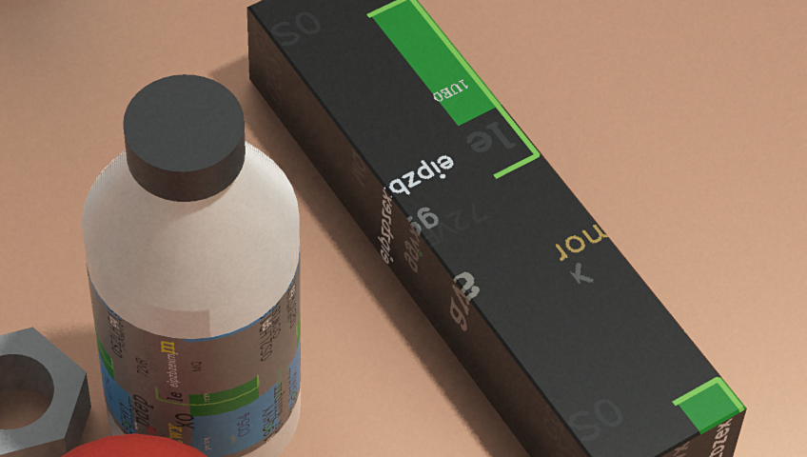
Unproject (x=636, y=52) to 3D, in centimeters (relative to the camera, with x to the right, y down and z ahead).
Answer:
(7.6, -5.7, 81.0)

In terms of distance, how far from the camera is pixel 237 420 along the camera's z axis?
0.687 meters

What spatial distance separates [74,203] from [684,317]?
0.626 feet

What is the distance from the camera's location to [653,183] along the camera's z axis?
0.781m

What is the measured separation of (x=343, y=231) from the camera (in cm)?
76.7

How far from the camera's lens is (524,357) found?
27.52 inches

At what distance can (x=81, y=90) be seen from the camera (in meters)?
0.794

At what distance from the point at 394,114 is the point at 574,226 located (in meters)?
0.066

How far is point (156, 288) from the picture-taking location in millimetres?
633

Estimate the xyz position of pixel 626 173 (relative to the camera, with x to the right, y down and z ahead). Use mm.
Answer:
(70, -17, 783)

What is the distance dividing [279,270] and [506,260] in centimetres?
9.6

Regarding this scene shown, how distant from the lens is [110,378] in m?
0.688

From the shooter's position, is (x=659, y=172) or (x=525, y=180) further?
(x=659, y=172)

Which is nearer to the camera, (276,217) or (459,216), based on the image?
(276,217)

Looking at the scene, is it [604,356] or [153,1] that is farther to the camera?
[153,1]

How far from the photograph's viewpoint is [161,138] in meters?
0.613

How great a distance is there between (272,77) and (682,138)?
13.2cm
